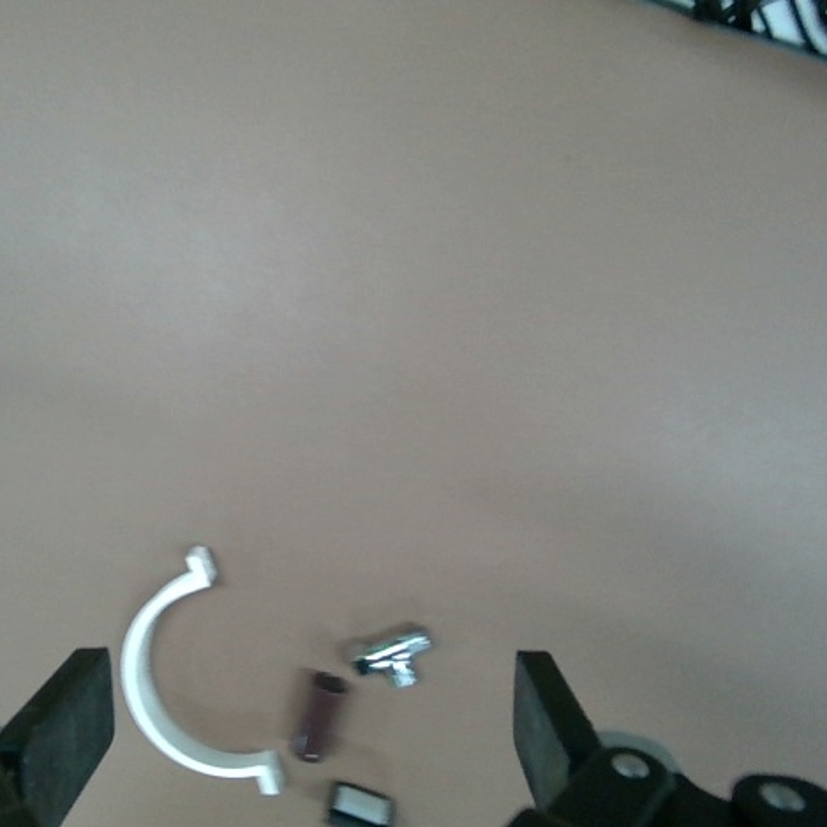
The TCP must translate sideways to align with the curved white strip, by 4.8 in left.
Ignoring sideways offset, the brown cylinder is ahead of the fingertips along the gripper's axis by 13.6 in.
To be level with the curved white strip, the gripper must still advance 14.2 in.
